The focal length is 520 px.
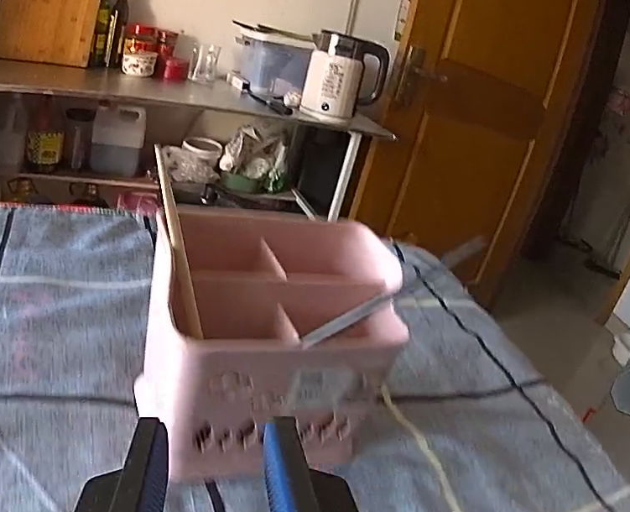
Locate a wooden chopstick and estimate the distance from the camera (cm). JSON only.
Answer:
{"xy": [181, 274], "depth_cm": 27.4}

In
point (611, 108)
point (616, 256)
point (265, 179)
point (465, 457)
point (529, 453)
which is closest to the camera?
point (465, 457)

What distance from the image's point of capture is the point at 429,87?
1.505 metres

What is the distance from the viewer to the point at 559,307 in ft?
8.902

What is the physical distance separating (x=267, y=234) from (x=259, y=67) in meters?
1.232

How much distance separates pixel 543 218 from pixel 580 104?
0.781 meters

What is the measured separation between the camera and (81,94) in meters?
1.070

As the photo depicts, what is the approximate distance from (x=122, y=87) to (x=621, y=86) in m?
3.310

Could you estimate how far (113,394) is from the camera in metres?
0.335

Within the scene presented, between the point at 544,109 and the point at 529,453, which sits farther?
the point at 544,109

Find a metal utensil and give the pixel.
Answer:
(345, 325)

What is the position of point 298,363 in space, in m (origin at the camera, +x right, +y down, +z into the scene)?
(-0.009, 0.059, 0.280)

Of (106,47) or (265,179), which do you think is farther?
(265,179)

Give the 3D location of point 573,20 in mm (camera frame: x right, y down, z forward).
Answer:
(965, -848, 1558)

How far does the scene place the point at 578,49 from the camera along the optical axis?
5.350ft

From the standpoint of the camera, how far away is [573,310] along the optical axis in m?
2.746

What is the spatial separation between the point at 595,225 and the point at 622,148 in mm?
613

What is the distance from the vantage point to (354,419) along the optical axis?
33.5 cm

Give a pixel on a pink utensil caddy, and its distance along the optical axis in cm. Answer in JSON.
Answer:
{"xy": [269, 350], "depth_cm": 26.4}

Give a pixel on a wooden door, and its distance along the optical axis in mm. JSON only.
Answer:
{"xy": [487, 48], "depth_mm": 1506}

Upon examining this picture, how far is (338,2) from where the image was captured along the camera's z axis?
64.30 inches
